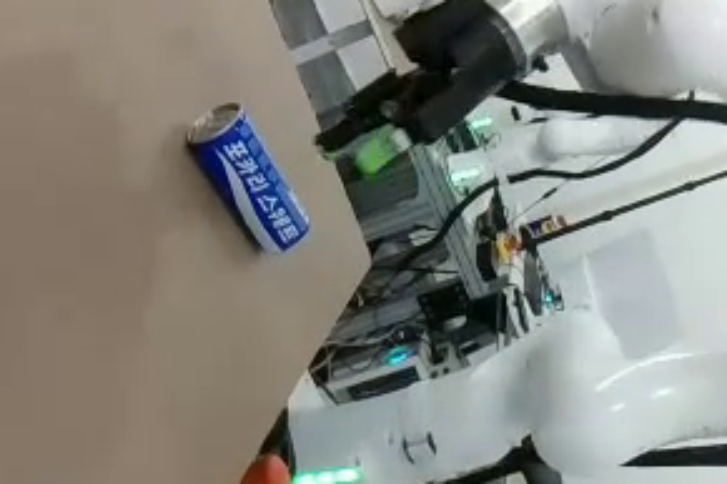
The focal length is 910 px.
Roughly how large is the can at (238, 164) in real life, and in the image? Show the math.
Physical size ≈ 14.2 cm
Edge pixels: (207, 112), (289, 250)
Apparent size = √((289 − 207)² + (250 − 112)²) = 161 px
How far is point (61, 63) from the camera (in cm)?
56.3
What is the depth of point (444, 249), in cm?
280.7
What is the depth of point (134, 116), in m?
0.643
